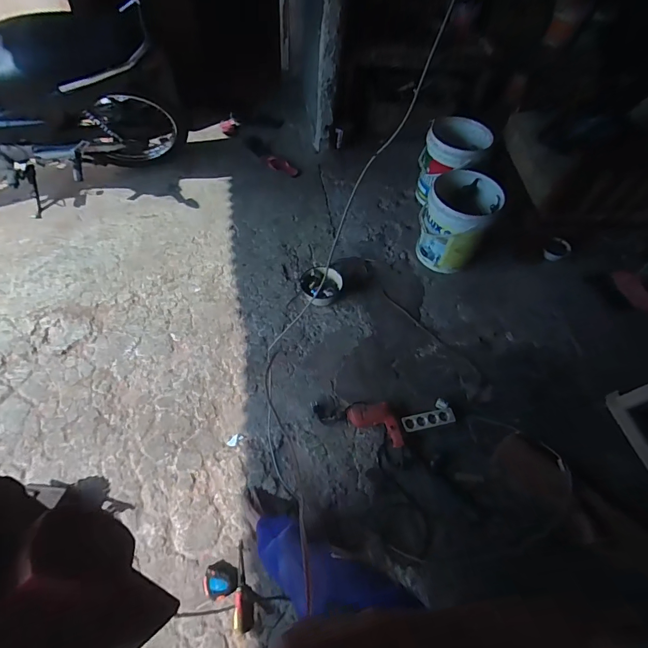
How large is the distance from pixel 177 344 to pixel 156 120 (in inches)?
46.75

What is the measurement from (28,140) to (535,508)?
2.53 m

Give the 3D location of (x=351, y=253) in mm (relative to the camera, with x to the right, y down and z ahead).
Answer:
(136, -343, 1931)

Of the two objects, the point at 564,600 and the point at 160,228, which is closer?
the point at 564,600

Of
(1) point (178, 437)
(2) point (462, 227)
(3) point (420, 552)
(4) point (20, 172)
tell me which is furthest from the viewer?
(4) point (20, 172)

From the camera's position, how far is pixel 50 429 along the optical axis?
1.38 metres

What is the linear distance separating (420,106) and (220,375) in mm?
1909

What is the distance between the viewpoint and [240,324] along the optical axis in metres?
1.68

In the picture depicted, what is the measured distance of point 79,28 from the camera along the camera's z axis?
1.73 m

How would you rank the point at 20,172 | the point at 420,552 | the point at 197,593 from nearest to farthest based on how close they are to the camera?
1. the point at 197,593
2. the point at 420,552
3. the point at 20,172

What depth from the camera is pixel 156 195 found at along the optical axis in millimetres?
2050

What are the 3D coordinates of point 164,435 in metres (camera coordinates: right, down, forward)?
(-0.565, 0.395, 1.396)

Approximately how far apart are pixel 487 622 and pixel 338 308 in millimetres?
1185

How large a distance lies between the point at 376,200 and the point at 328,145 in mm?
510

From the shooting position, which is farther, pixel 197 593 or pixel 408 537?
pixel 408 537

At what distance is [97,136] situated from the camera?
73.64 inches

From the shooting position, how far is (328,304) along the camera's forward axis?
1.74m

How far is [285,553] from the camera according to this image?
0.79 m

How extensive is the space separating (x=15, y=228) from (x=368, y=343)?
175.7cm

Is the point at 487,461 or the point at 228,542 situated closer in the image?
the point at 228,542

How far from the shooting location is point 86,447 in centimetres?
135.3

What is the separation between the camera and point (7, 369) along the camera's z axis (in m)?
1.48

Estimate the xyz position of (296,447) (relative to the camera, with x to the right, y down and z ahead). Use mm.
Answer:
(-99, 443, 1414)
